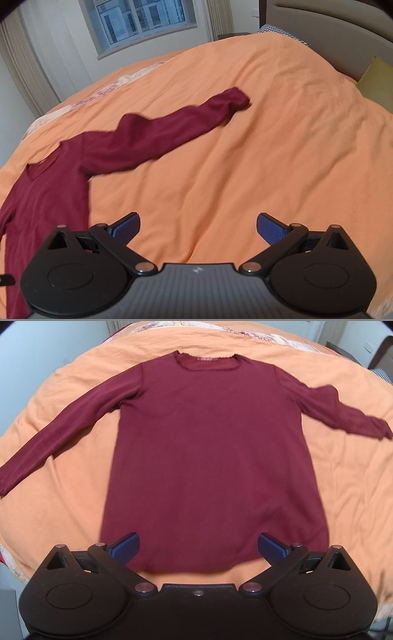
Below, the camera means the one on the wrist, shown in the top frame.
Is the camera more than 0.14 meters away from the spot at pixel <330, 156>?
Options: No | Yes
Yes

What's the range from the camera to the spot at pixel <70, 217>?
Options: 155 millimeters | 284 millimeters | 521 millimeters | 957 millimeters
284 millimeters

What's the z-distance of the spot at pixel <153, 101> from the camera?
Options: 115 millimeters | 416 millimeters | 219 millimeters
416 millimeters

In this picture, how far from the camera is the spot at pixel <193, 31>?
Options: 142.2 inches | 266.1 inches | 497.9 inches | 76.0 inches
76.0 inches

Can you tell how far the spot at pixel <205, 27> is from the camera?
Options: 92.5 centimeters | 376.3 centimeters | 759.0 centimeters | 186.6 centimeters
186.6 centimeters

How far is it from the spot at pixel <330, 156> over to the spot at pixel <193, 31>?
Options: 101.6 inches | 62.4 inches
101.6 inches

